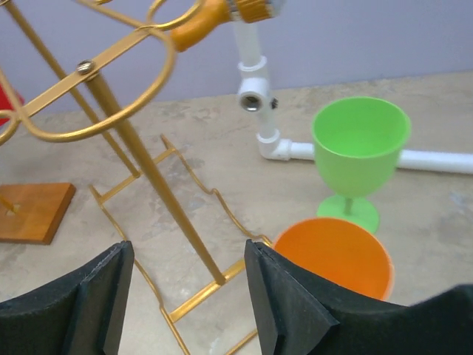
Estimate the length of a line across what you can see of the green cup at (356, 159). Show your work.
Physical size ≈ 7.7 cm
Edge pixels: (314, 145), (393, 172)
Apparent size = √((393 − 314)² + (172 − 145)²) = 83 px
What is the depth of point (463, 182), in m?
0.405
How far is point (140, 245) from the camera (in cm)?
49.1
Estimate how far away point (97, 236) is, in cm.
52.6
